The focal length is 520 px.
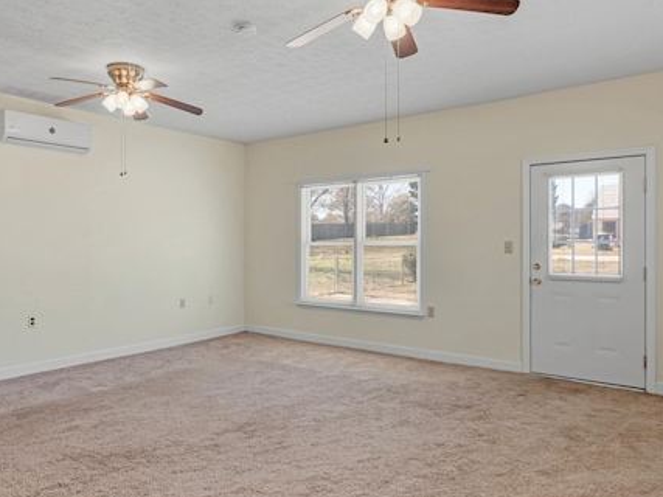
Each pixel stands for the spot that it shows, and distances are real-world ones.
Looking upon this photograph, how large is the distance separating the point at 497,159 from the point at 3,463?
4690mm

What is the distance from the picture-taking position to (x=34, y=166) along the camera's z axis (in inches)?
190

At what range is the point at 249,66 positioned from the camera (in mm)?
3983

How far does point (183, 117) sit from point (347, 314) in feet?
9.56

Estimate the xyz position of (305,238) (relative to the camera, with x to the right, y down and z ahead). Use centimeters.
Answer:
(-35, -13, 672)

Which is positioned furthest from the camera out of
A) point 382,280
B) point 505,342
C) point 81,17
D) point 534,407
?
point 382,280

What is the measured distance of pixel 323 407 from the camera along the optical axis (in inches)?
157

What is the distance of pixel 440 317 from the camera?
5.59 m

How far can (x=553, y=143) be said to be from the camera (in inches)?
194

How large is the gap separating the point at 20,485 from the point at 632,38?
4.58 meters

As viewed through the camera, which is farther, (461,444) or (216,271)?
(216,271)

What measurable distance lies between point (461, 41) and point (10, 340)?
15.1 ft

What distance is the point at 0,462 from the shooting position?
9.41 ft

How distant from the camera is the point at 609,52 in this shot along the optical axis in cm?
391

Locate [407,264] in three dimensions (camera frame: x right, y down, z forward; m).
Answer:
(0.84, 0.18, 5.95)

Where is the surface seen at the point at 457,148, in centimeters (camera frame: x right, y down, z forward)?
(127, -102, 545)

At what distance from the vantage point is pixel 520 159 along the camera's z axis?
509 centimetres

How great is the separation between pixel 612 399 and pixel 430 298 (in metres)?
1.90

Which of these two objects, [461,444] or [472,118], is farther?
[472,118]

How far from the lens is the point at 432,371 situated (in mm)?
5124

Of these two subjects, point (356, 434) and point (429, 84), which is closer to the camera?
point (356, 434)

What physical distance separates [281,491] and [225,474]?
361 mm

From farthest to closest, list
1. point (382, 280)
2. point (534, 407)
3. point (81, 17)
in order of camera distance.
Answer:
point (382, 280) > point (534, 407) > point (81, 17)
